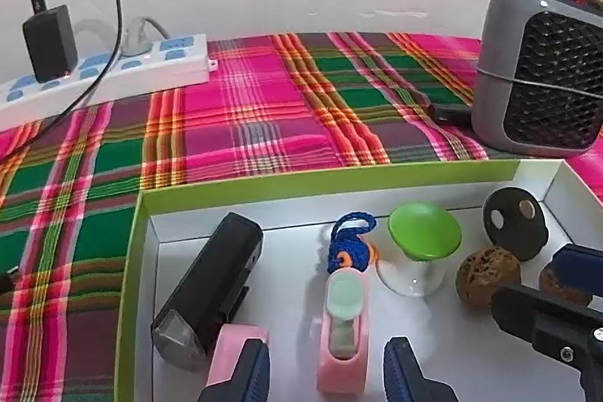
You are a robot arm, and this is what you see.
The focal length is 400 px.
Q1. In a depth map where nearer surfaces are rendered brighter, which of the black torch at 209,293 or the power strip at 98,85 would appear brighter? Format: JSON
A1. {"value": "the black torch"}

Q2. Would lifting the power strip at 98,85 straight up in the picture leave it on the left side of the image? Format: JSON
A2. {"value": "yes"}

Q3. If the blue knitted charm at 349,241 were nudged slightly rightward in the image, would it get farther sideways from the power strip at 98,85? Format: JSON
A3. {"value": "yes"}

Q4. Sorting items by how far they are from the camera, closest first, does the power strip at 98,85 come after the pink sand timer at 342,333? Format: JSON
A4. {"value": "yes"}

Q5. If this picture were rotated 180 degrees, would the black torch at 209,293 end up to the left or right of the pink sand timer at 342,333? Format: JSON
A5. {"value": "right"}

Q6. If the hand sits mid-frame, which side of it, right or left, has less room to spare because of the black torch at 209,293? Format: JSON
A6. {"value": "left"}

